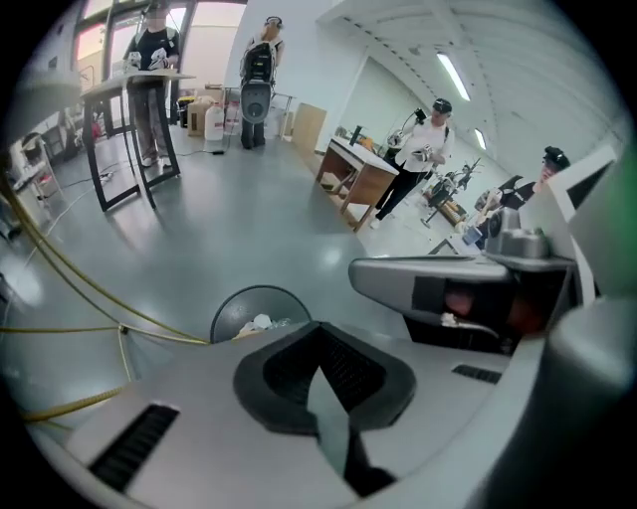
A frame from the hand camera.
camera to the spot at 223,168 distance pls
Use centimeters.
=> About 113 centimeters
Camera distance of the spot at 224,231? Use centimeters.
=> About 74 centimeters
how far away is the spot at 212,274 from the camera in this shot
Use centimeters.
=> About 58 centimeters
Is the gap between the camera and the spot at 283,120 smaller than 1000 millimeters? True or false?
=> False
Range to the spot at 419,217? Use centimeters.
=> About 295 centimeters
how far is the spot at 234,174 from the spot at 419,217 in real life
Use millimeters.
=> About 3508 millimeters
